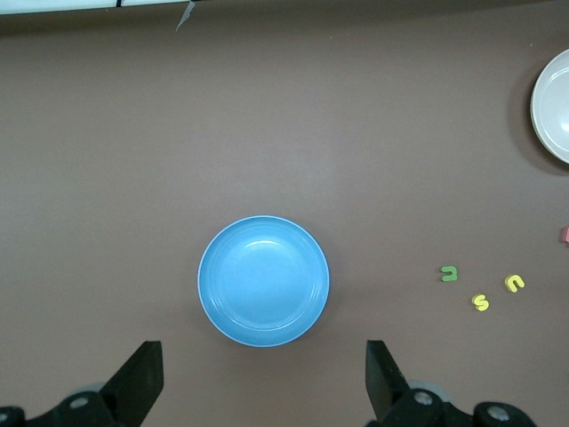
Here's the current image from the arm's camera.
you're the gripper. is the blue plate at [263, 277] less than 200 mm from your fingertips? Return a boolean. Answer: false
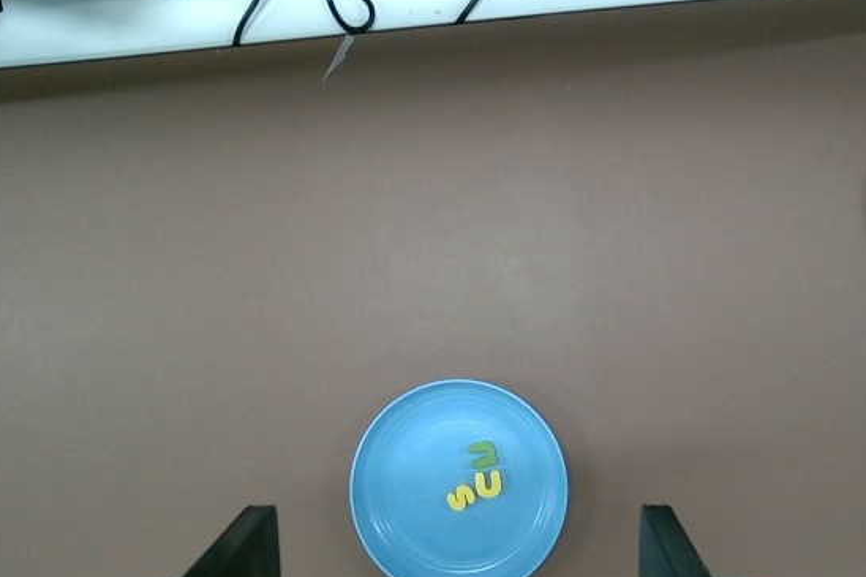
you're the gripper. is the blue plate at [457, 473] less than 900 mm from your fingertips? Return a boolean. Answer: true
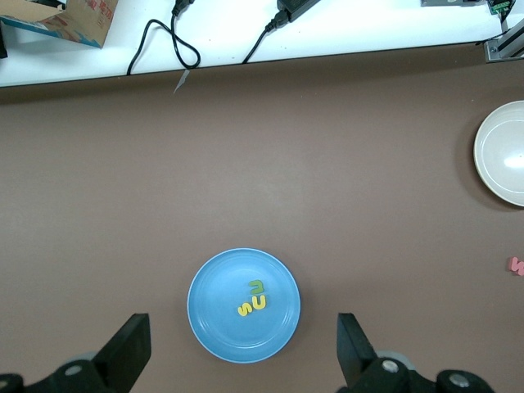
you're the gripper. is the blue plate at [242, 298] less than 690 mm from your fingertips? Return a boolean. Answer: true
